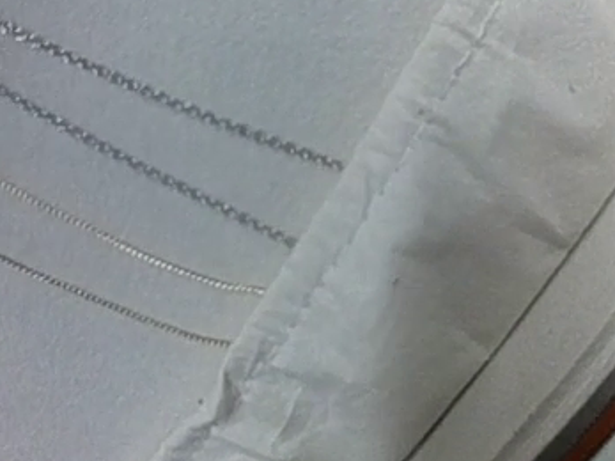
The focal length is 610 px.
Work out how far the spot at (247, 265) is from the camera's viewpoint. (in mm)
The spot at (247, 265) sits about 102 millimeters away.

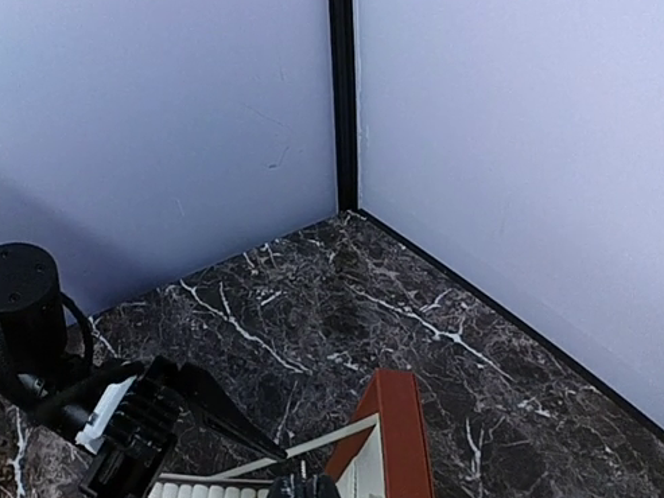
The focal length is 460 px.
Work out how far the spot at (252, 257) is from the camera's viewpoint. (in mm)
The spot at (252, 257) sits about 769 millimeters away.

